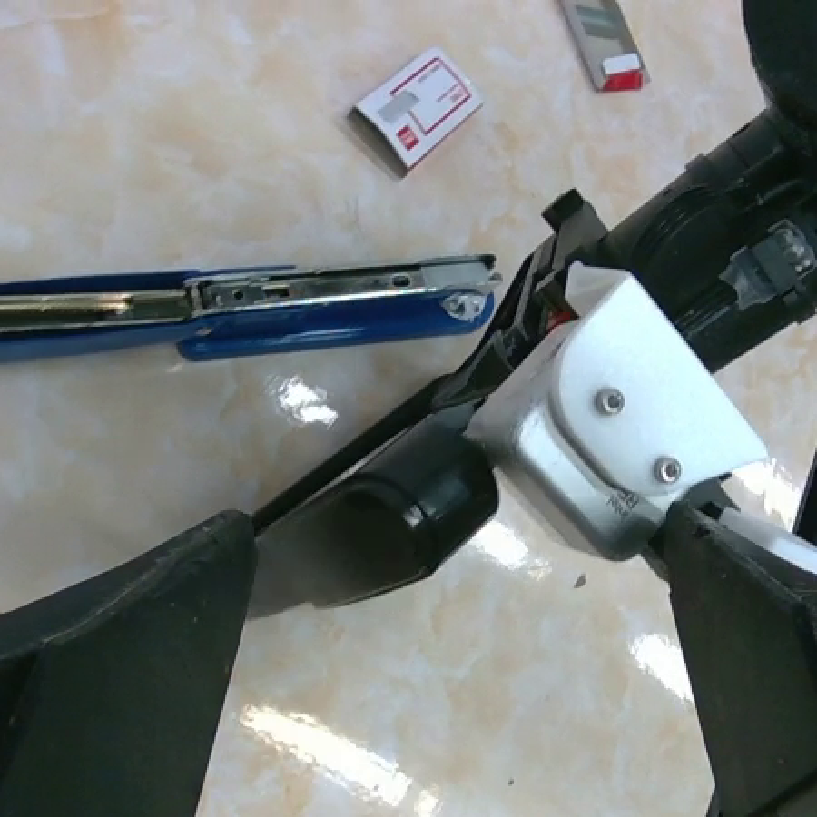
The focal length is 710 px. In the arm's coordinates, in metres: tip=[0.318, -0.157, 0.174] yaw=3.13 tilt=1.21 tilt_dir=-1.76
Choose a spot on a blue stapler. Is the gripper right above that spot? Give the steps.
Blue stapler: at (264, 309)
Where the gripper would land: (456, 528)
Error right in the picture ~ -0.026 m
Error up in the picture ~ 0.104 m
Picture right, in the arm's axes = (cos(yaw), sin(yaw)) = (cos(3.13), sin(3.13)) = (-1.000, 0.012)
Picture up, in the arm's axes = (-sin(yaw), cos(yaw)) = (-0.012, -1.000)
Move = error right * picture right + error up * picture up = -0.026 * (-1.000, 0.012) + 0.104 * (-0.012, -1.000) = (0.025, -0.104) m
Goal = tip + move = (0.318, -0.157) + (0.025, -0.104) = (0.343, -0.261) m
Length of the move = sqrt(0.025**2 + (-0.104)**2) = 0.107 m
Lined up (within 0.02 m)? 0.107 >= 0.02, so no
